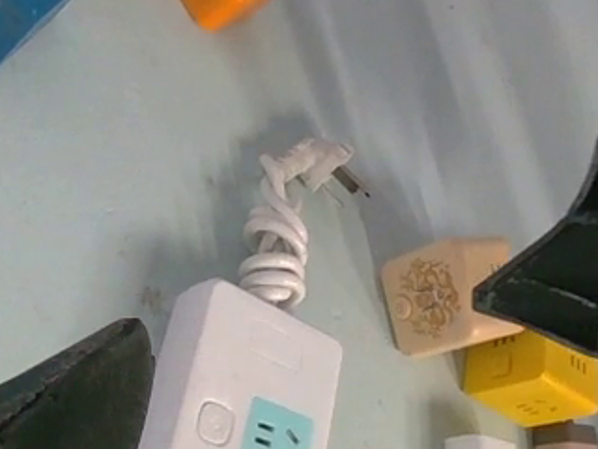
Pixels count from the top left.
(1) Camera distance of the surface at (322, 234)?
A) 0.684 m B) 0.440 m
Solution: B
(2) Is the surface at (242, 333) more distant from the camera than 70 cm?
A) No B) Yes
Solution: A
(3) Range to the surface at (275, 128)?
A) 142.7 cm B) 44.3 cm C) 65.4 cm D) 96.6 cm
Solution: B
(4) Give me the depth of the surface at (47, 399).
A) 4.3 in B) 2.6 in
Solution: A
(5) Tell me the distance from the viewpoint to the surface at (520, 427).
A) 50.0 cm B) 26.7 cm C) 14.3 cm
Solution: A
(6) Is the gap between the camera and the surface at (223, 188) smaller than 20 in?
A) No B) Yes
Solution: B
